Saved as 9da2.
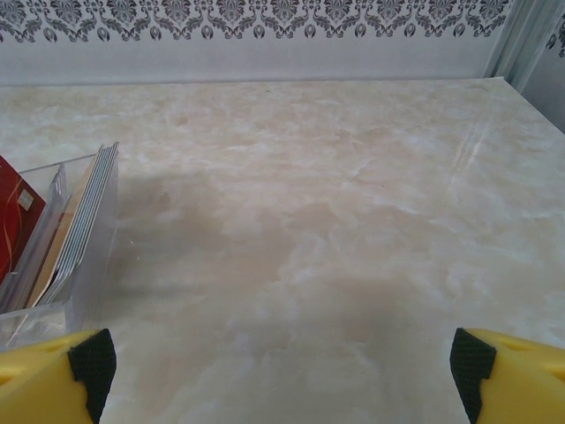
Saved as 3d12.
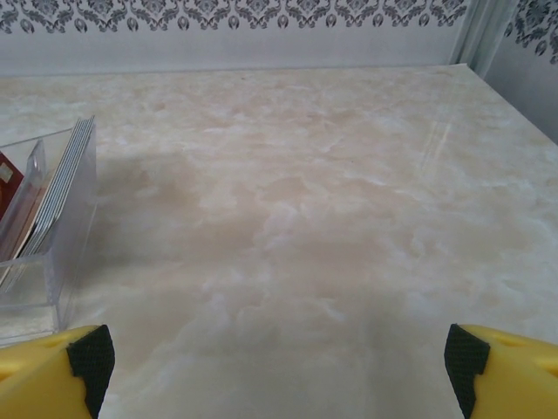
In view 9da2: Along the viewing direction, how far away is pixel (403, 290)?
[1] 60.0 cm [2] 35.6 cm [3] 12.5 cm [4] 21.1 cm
[4]
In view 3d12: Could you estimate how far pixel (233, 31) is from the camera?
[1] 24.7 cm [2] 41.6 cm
[2]
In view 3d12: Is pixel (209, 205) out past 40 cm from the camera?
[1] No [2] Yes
[1]
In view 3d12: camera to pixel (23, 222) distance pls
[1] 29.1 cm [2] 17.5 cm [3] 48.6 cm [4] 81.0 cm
[2]
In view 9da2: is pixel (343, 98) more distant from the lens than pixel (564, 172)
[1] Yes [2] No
[1]
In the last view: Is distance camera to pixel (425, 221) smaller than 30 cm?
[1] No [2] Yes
[2]
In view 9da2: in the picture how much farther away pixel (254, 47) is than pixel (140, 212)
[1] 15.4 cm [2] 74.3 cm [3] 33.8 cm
[1]
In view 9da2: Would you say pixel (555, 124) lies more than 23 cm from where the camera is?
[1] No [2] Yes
[2]
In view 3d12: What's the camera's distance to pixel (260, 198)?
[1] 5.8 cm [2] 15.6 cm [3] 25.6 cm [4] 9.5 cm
[3]
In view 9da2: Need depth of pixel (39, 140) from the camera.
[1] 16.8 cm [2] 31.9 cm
[2]
